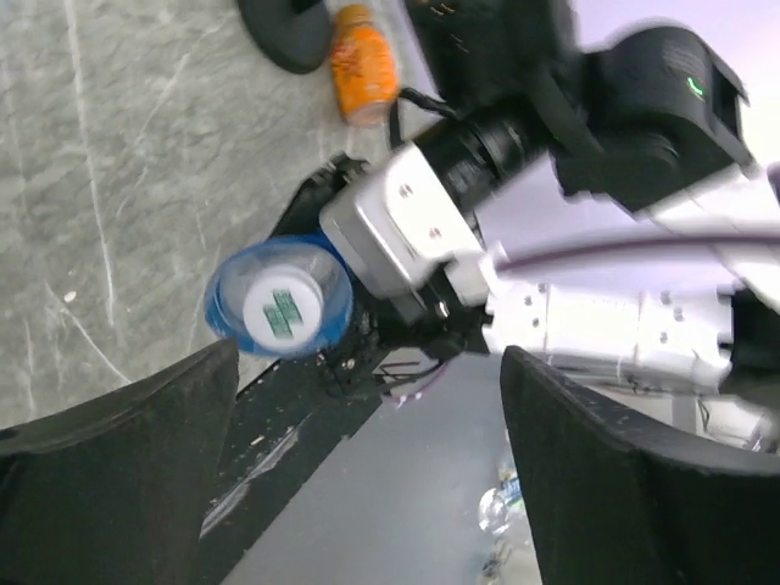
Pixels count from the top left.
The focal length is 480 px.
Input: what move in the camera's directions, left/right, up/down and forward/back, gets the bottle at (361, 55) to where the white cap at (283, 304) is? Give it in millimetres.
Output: 11 mm to the left / 256 mm down / 318 mm back
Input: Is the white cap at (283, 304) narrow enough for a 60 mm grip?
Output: yes
